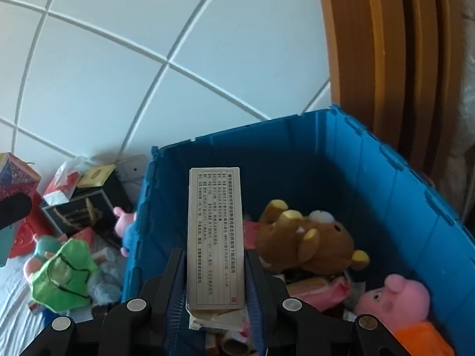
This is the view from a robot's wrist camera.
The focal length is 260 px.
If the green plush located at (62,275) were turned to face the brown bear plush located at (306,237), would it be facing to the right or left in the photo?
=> Right.
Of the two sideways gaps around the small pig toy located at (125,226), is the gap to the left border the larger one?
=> No.
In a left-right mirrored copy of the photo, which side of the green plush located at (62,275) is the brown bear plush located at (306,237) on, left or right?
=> Left.
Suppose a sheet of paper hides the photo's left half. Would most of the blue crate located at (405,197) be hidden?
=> No.
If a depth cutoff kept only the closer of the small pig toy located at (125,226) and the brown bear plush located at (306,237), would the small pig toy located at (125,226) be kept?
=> No.
